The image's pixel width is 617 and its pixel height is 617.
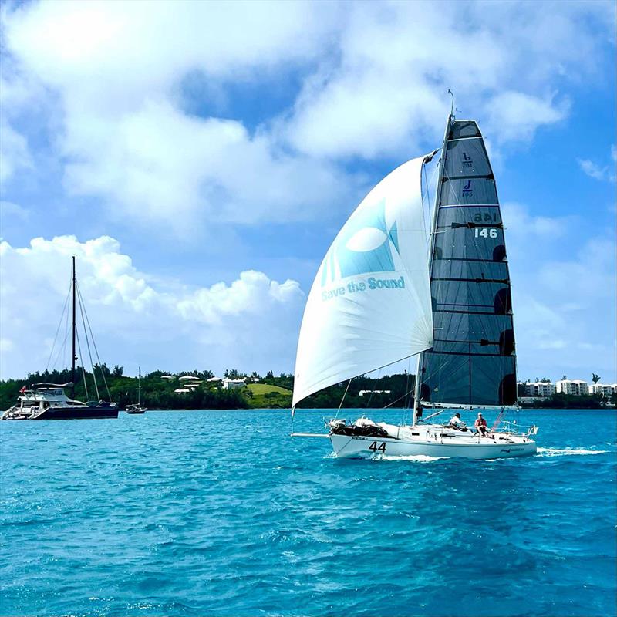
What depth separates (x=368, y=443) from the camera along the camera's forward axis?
2833 cm

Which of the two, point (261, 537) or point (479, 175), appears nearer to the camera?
point (261, 537)

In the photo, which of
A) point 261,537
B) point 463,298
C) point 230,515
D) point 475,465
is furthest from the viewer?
point 463,298

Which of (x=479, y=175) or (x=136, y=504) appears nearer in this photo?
(x=136, y=504)

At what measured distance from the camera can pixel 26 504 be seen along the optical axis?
19.7m

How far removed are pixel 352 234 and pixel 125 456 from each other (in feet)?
61.1

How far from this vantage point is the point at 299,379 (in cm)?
2803

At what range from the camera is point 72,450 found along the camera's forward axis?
40844 mm

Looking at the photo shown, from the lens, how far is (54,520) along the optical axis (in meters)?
16.9

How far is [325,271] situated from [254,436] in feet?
97.9

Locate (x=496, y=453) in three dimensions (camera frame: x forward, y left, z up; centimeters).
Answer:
(2894, -888, -684)

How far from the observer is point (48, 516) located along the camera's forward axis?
1759 centimetres

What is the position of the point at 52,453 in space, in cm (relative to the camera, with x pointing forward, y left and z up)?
(3878, 1625, -916)

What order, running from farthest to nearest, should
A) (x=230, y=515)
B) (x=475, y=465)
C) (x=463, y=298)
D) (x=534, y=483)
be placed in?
1. (x=463, y=298)
2. (x=475, y=465)
3. (x=534, y=483)
4. (x=230, y=515)

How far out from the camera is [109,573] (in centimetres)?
1189

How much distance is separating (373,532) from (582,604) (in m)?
5.88

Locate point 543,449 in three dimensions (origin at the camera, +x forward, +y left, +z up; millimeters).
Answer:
(36438, -13980, -8379)

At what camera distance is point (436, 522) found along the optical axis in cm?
1617

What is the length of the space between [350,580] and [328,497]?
28.4ft

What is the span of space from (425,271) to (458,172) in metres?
8.26

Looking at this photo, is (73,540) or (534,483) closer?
(73,540)

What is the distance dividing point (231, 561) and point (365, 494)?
8451 mm

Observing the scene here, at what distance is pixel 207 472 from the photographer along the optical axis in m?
27.1
